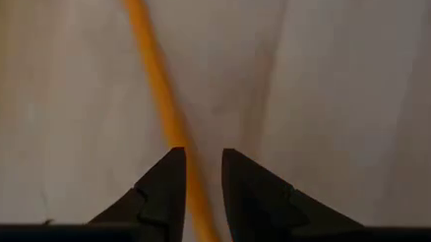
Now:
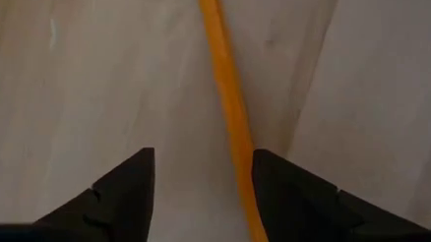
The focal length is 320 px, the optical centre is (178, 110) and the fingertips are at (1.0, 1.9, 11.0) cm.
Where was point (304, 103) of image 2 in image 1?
[258, 148]
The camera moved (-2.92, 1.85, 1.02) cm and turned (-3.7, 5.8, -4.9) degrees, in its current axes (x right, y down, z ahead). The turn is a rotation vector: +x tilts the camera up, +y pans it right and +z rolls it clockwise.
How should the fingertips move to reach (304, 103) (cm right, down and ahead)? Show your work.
Match in image 1: (258, 148)
Lens distortion: small
Without the rotation = (258, 148) rotated by (3.7, -5.8, 4.9) degrees = (221, 132)
Disparity in x = 221 - 304 = -83 px
Pixels from centre = 221 - 178 = 43 px
Depth = (focal length * move right - pixels from centre * move ahead) / disparity = (320 * (-2.92) - 43 * 1.02) / (-83) = (-934.4 - 43.86) / (-83) = -978.26 / (-83) = 11.8 cm
Right of the camera = (x - centre x) * depth / focal length = (304 - 178) * 11.8 / 320 = 4.6 cm
Down from the camera = (y - centre y) * depth / focal length = (103 - 110) * 11.8 / 320 = -0.3 cm
Offset = (right, down, depth) - fingertips = (4.6, -0.3, 11.8) - (1.0, 1.9, 11.0) = (3.6, -2.2, 0.8) cm
Would the fingertips close on that exact spot? no
